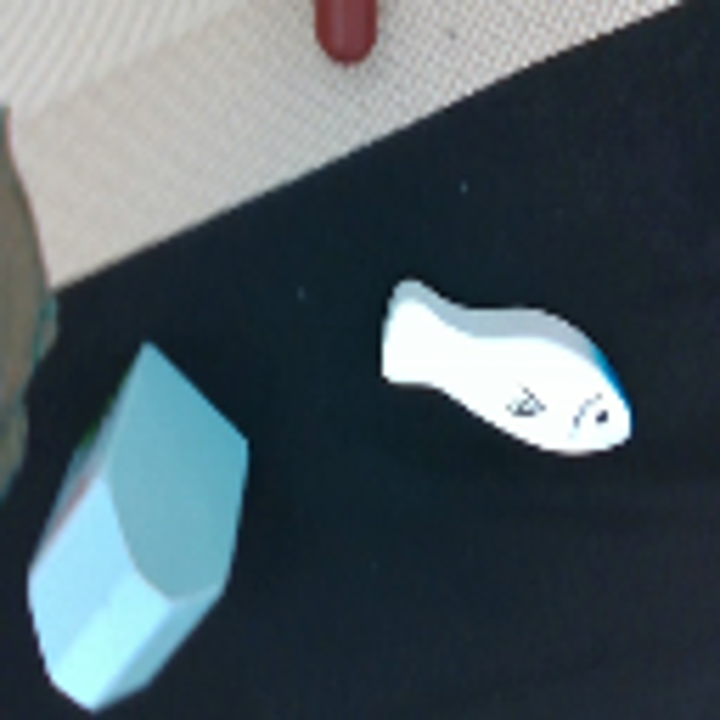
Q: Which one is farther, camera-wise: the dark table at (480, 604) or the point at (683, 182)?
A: The dark table at (480, 604)
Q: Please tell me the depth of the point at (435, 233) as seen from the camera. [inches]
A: 8.9 inches
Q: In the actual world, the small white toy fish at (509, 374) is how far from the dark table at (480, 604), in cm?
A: 9.2 centimetres
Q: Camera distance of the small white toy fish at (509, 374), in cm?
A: 23.0 centimetres
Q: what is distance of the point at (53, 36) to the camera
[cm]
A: 20.2 centimetres
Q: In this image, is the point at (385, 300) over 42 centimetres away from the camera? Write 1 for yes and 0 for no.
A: 0
